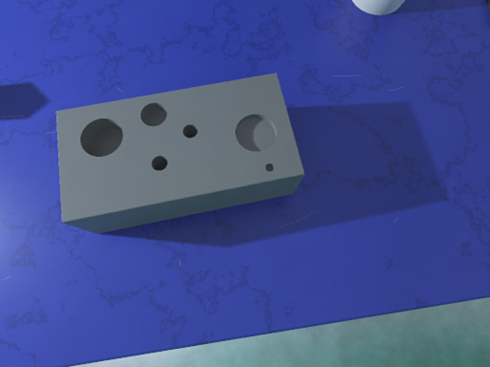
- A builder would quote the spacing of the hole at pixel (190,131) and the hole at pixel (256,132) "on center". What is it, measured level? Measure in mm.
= 50
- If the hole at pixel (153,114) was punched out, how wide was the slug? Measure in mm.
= 20
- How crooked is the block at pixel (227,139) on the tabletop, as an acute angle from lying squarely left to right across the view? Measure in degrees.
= 12
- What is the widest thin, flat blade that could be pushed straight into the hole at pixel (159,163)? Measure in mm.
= 12
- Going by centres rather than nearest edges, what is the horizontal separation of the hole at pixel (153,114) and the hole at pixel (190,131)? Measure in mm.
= 32
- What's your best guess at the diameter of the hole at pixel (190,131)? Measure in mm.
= 11
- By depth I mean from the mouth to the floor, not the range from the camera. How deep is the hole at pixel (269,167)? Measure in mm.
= 4
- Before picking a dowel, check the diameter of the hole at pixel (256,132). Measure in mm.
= 31
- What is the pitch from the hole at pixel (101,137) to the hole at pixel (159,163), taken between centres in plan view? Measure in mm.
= 50
